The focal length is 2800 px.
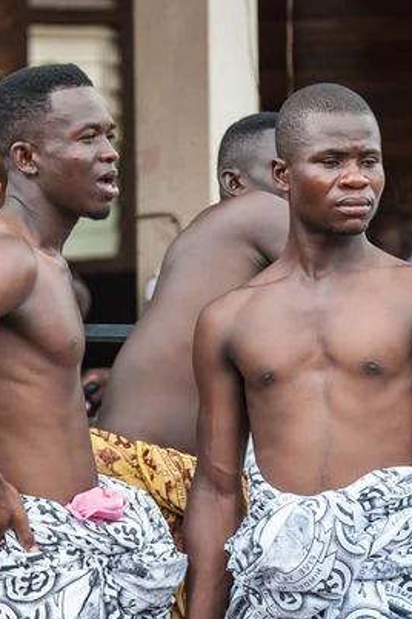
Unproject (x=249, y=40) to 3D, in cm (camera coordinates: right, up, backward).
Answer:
(18, 113, -1181)

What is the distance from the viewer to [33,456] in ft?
20.2

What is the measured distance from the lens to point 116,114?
44.0 ft

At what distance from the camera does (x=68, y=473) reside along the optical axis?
6.24 meters

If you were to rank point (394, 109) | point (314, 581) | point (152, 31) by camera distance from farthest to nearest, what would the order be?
point (394, 109) → point (152, 31) → point (314, 581)

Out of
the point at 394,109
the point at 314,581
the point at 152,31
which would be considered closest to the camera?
the point at 314,581

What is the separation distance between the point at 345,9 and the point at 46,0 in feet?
4.81

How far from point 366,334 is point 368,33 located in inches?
309

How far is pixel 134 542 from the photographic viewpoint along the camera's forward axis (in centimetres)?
629

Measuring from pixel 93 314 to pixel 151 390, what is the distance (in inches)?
253

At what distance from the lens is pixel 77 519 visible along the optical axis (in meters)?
6.17

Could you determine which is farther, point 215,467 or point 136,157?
point 136,157

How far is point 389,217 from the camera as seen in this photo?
1413cm

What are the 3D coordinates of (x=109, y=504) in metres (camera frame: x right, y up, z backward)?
(-0.21, -0.44, -6.25)

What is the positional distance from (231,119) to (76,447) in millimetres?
5508

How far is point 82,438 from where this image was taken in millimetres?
6317

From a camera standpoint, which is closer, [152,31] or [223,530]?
[223,530]

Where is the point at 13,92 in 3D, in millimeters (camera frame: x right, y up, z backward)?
(-453, 509, -6573)

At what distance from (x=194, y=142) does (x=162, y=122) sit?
279 millimetres

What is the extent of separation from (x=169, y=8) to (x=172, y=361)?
15.2 ft

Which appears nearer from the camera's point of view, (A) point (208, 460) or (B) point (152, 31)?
(A) point (208, 460)

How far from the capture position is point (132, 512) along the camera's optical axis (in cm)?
638

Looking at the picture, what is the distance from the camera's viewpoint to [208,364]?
6.53 meters
